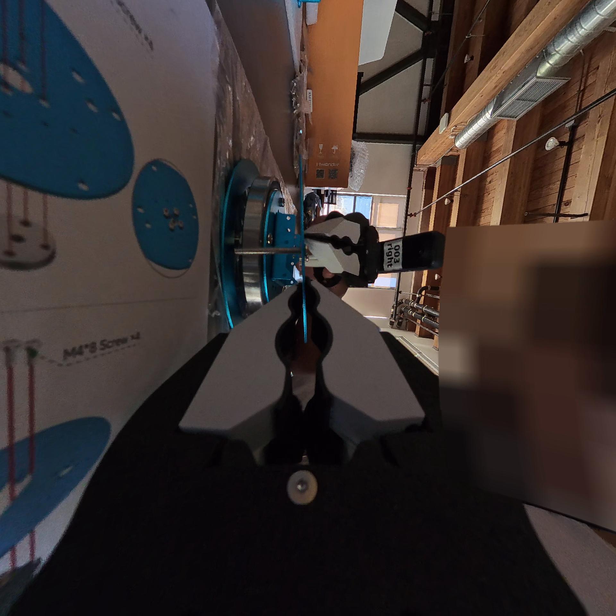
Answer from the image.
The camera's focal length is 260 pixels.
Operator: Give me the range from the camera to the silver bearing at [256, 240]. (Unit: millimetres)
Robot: I'd say 136 millimetres.
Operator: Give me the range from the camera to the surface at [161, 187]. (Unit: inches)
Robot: About 3.1 inches.
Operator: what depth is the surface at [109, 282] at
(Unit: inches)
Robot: I'd estimate 2.5 inches.
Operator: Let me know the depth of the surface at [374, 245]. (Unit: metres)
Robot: Around 0.345 metres.
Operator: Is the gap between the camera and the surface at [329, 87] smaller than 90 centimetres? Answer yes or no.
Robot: yes
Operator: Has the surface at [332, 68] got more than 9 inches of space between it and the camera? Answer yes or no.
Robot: yes
